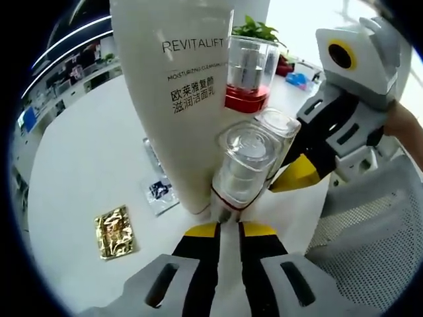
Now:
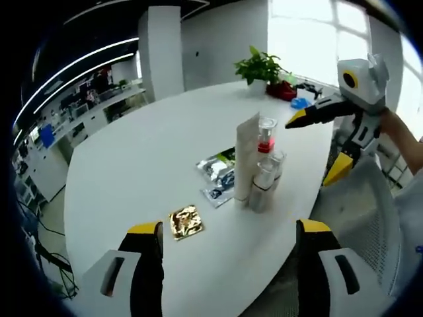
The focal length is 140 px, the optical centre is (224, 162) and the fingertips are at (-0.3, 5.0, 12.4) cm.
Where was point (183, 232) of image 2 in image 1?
[111, 249]
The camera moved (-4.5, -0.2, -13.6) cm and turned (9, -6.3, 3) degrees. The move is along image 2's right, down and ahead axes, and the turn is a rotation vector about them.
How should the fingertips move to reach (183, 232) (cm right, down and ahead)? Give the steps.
Same point in image 1: (111, 249)
Lens distortion: too large to triangulate
Estimated depth: about 23.8 cm
Right of the camera: about -8.0 cm
Down from the camera: about 13.4 cm
From the fingertips = (right, down, depth) - fingertips = (-8.0, 13.4, 23.8) - (-0.3, 5.0, 12.4) = (-7.7, 8.4, 11.4) cm
Between the fingers? no
